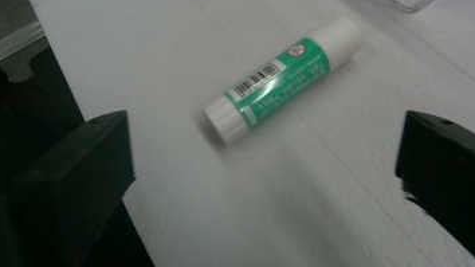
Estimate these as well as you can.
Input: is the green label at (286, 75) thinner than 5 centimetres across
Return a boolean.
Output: true
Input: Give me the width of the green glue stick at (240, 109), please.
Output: 2 centimetres or so.
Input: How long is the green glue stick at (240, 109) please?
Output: Looks like 10 centimetres.
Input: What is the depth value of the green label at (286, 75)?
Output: About 15 centimetres.
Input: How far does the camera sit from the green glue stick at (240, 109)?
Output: About 15 centimetres from the camera.
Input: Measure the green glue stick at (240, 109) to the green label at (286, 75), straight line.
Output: Straight line: 3 centimetres.
